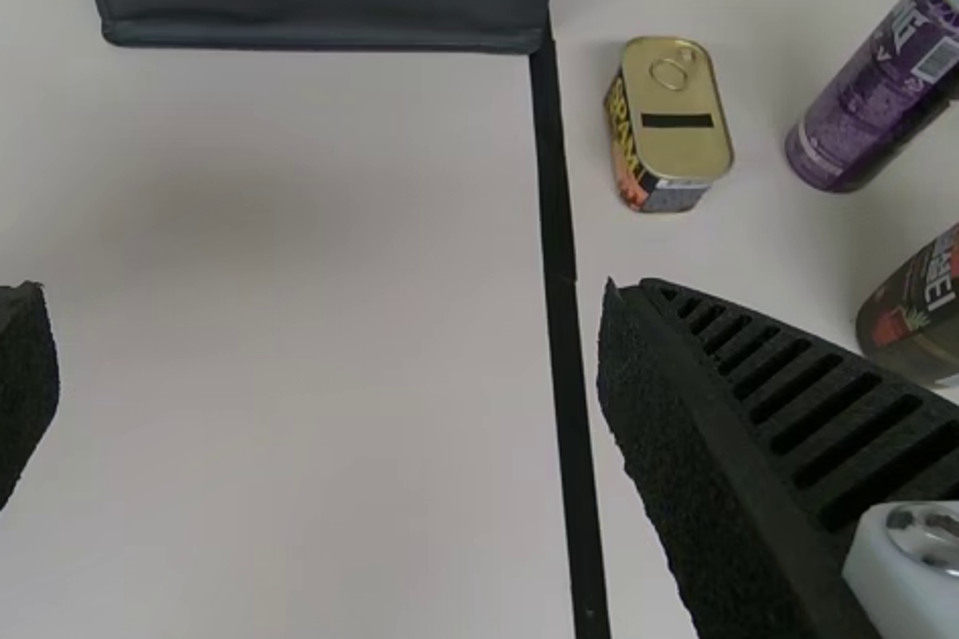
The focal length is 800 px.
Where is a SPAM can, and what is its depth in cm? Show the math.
Location: (674, 151)
Edge pixels: (656, 37), (680, 210)
Size in pixels = √((680 - 656)² + (210 - 37)²) = 175 px
Actual size ≈ 10.8 cm
Depth = focal length × actual size / size in pixels = 800 × 10.8 / 175 = 49.4 cm
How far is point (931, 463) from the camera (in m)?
0.07
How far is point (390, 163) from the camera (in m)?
0.50
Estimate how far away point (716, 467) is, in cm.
7.8
